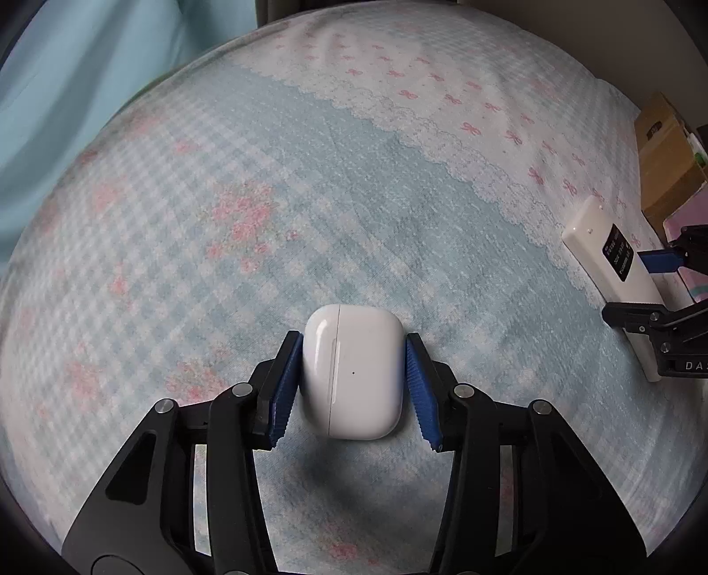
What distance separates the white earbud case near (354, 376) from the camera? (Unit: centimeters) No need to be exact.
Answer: Approximately 10 centimeters.
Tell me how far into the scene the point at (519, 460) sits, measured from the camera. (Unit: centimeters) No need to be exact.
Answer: Approximately 5 centimeters.
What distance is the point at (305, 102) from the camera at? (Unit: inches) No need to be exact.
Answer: Approximately 7 inches.
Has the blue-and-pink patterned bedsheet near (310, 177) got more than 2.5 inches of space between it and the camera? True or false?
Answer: True.
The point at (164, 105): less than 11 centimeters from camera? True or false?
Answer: False.
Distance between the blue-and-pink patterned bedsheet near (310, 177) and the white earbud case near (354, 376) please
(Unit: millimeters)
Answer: Approximately 114 millimeters.
